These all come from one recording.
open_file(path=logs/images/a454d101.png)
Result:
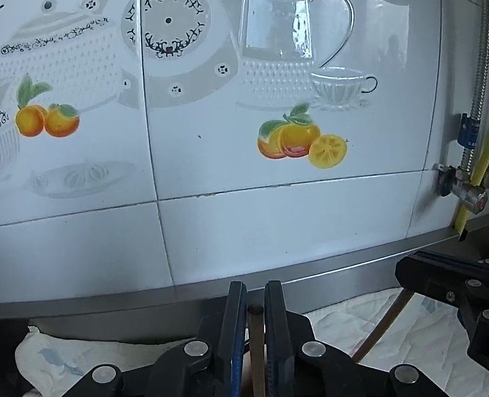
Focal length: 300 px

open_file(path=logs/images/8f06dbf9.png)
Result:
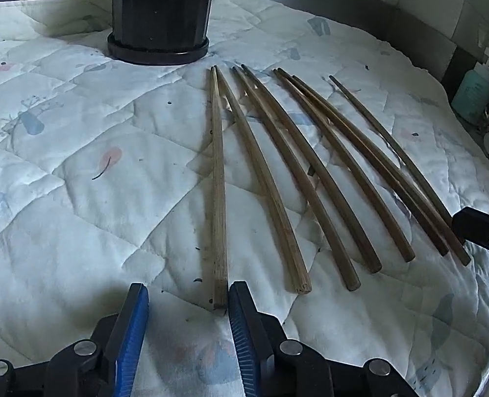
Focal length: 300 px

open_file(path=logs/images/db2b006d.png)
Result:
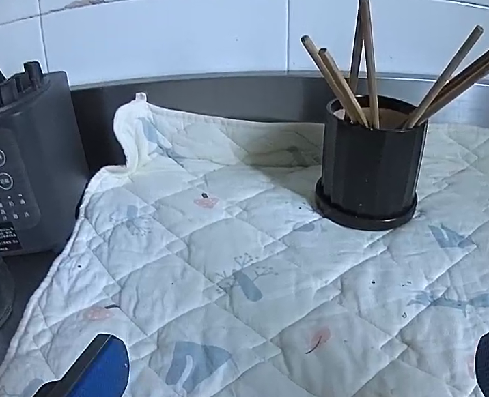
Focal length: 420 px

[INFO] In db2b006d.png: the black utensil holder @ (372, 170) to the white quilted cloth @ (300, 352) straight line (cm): 19
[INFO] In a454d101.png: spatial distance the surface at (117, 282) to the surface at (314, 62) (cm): 31
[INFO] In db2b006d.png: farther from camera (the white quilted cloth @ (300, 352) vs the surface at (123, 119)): surface at (123, 119)
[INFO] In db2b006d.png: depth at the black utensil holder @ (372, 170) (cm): 38
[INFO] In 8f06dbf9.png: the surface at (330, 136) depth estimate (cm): 23
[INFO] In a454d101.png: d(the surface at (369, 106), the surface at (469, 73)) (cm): 19
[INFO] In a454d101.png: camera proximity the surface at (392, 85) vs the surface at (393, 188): surface at (392, 85)
